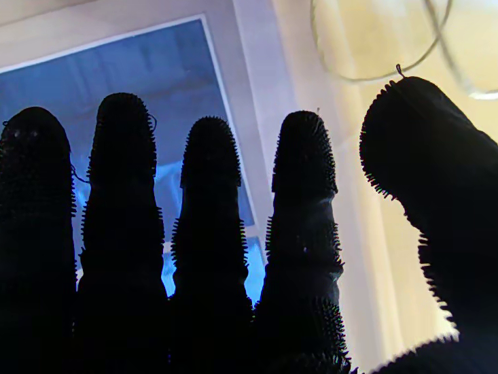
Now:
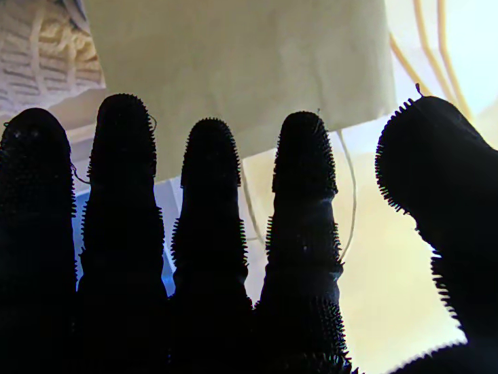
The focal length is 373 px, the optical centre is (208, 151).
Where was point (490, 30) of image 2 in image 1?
out of view
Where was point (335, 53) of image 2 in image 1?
out of view
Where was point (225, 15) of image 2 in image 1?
out of view
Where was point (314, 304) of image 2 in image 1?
on the gripper
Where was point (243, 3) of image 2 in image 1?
out of view
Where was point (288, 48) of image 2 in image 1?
out of view
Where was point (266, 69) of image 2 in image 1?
out of view
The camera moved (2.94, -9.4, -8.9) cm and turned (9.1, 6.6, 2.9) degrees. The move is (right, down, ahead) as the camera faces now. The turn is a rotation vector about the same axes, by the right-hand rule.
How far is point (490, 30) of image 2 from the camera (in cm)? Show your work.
Same point in image 1: out of view, so can't triangulate
Estimated depth ≈ 54.8 cm
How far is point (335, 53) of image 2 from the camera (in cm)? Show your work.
Same point in image 1: out of view, so can't triangulate
Estimated depth ≈ 25.3 cm
